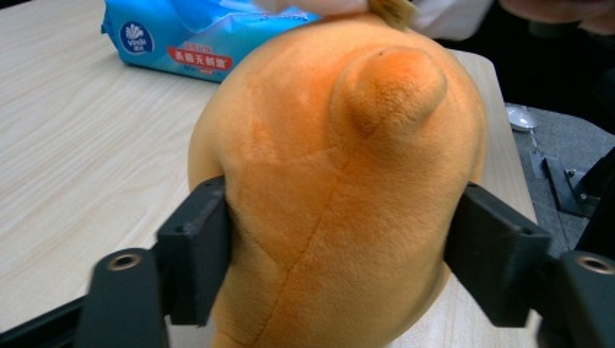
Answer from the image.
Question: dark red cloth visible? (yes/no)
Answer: No.

